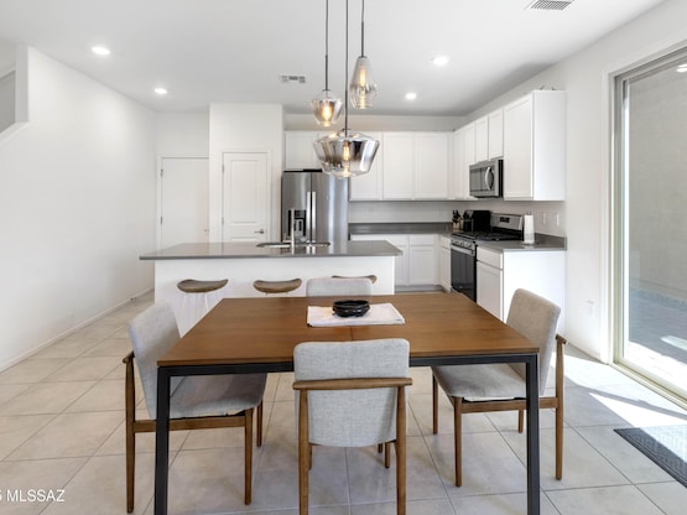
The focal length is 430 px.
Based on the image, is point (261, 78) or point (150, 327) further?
point (261, 78)

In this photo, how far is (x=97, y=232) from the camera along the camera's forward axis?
474 centimetres

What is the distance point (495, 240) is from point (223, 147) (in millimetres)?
3654

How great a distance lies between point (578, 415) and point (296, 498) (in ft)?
5.72

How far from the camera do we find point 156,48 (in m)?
3.76

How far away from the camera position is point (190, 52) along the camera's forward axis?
3.86 metres

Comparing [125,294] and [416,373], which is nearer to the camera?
[416,373]

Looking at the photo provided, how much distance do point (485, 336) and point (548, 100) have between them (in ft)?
10.0

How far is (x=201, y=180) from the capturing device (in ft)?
20.9

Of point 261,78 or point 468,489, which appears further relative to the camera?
point 261,78

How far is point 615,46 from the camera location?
3.23 m

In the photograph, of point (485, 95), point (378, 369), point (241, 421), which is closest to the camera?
point (378, 369)

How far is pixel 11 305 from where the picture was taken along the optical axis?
11.5 ft

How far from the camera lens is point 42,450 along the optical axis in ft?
7.37

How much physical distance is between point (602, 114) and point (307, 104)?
3.53m

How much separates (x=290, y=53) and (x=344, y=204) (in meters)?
2.13

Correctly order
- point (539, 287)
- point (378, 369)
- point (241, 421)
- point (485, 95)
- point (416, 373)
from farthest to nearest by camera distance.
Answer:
point (485, 95)
point (539, 287)
point (416, 373)
point (241, 421)
point (378, 369)

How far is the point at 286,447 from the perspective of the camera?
7.43ft

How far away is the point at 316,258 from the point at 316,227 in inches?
77.7

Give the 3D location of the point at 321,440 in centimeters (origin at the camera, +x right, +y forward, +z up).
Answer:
(-8, 152, -64)

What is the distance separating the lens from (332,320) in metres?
1.97

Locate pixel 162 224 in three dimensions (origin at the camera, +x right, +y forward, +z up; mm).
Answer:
(-2644, 6350, 480)

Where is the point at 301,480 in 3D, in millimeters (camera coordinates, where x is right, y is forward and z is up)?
(-146, 1504, -778)
